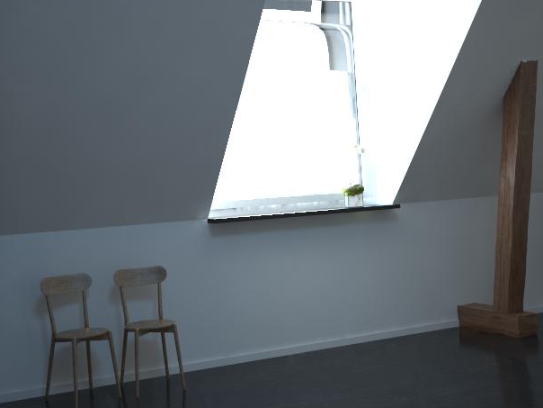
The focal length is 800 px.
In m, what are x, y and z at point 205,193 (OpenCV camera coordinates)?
(-0.41, -0.07, 4.97)

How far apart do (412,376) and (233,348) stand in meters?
1.22

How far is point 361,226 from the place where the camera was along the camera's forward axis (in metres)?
5.66

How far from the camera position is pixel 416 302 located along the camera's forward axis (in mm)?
5870

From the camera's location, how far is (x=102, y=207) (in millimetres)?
4718

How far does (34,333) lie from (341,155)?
18.0 m

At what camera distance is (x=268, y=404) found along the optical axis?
4191 mm

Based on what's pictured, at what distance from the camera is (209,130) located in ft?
15.2

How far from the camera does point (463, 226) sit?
607cm

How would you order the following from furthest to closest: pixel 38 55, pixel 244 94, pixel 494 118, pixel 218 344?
1. pixel 244 94
2. pixel 494 118
3. pixel 218 344
4. pixel 38 55

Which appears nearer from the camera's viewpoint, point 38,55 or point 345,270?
point 38,55

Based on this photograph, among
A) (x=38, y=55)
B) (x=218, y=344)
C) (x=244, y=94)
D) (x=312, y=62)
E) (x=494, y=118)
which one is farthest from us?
(x=244, y=94)

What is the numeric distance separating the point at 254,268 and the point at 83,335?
1.32m

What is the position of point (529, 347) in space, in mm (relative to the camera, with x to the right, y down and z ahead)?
(1663, 919, 5190)

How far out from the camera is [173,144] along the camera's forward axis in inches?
182

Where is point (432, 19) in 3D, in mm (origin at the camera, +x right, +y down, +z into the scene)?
(1058, -1210, 5227)

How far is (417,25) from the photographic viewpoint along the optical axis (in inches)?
212

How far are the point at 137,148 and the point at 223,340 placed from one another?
1439 millimetres

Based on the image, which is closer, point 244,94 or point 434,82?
point 434,82

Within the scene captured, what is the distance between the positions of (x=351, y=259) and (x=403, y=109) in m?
1.11

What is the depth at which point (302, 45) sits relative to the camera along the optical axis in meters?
11.4

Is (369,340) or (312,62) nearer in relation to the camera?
(369,340)

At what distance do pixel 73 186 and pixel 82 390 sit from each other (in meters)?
1.22
